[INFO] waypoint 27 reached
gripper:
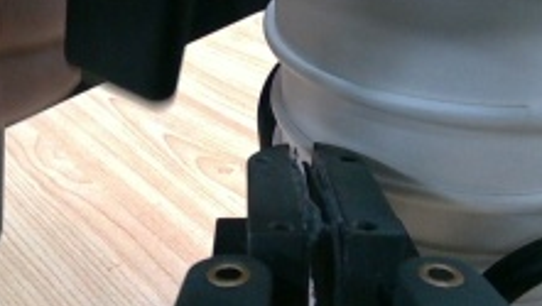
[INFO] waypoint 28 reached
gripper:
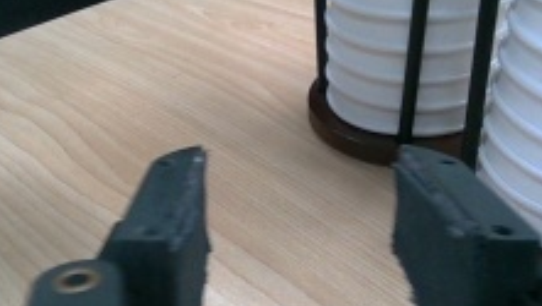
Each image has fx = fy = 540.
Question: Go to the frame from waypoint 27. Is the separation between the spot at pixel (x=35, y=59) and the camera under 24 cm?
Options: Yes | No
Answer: Yes

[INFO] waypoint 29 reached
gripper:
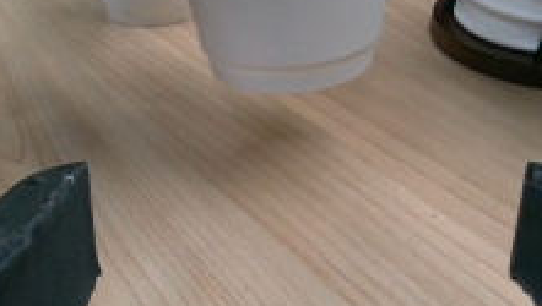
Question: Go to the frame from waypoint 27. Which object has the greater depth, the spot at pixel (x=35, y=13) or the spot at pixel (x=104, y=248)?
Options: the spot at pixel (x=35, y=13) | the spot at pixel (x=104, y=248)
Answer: the spot at pixel (x=104, y=248)

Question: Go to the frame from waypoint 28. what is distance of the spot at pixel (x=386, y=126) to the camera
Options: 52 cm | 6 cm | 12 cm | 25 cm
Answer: 25 cm

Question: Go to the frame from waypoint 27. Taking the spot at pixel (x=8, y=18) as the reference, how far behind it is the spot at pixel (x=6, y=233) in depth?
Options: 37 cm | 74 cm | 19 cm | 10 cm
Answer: 19 cm

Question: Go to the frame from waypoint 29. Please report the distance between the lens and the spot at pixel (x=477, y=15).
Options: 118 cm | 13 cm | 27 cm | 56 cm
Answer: 27 cm

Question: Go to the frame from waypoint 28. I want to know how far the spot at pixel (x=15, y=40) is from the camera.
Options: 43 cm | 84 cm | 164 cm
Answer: 43 cm

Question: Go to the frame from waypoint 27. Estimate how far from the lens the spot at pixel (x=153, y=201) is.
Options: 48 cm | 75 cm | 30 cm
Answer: 30 cm

